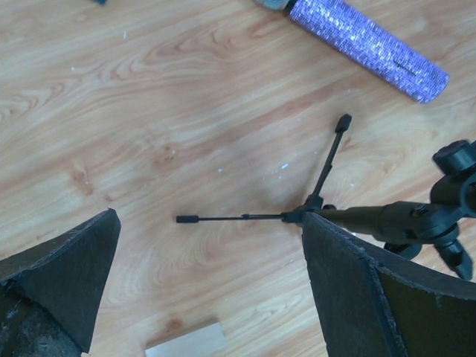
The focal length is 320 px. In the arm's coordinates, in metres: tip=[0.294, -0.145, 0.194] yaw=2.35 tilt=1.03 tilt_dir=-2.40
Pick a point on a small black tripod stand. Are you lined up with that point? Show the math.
Small black tripod stand: pixel (408, 224)
Spot straight below the gripper: (195, 223)
Offset right in the picture ≈ 0.102 m
Offset up in the picture ≈ -0.001 m
Picture right, in the arm's axes = (cos(yaw), sin(yaw)) = (cos(2.35), sin(2.35)) = (-0.703, 0.711)
Picture up, in the arm's axes = (-sin(yaw), cos(yaw)) = (-0.711, -0.703)
Move = offset right · picture right + offset up · picture up = 0.102 · (-0.703, 0.711) + (-0.001) · (-0.711, -0.703) = (-0.071, 0.073) m
New position = tip + move = (0.294, -0.145) + (-0.071, 0.073) = (0.223, -0.072) m
Length of the move = √((-0.071)² + 0.073²) = 0.102 m
Lined up (within 0.02 m)? 0.102 ≥ 0.02, so no
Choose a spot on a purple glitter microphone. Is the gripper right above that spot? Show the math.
Purple glitter microphone: pixel (329, 18)
Spot straight below the gripper: (195, 223)
Offset right in the picture ≈ 0.132 m
Offset up in the picture ≈ 0.210 m
Picture right, in the arm's axes = (cos(yaw), sin(yaw)) = (cos(2.35), sin(2.35)) = (-0.703, 0.711)
Picture up, in the arm's axes = (-sin(yaw), cos(yaw)) = (-0.711, -0.703)
Move = offset right · picture right + offset up · picture up = 0.132 · (-0.703, 0.711) + 0.210 · (-0.711, -0.703) = (-0.242, -0.054) m
New position = tip + move = (0.294, -0.145) + (-0.242, -0.054) = (0.052, -0.199) m
Length of the move = √((-0.242)² + (-0.054)²) = 0.248 m
Lined up (within 0.02 m)? 0.248 ≥ 0.02, so no
